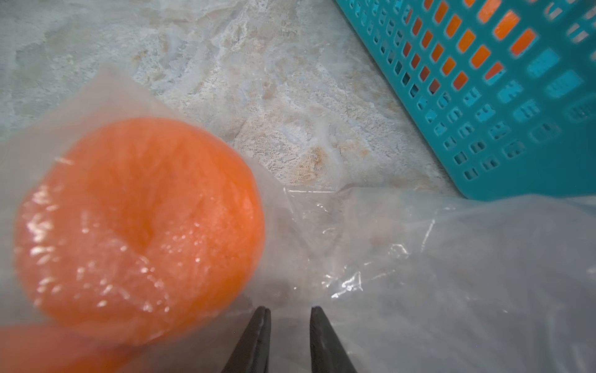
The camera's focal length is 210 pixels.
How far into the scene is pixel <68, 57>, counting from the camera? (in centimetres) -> Estimated at 14.7cm.
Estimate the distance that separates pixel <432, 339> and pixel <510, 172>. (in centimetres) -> It comes to 8.9cm.
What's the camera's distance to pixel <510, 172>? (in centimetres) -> The depth is 10.4cm.
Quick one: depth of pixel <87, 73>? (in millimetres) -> Somewhere near 144mm.
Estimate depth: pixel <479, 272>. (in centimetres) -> 12.3cm from the camera.
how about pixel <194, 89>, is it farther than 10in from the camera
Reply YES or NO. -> NO
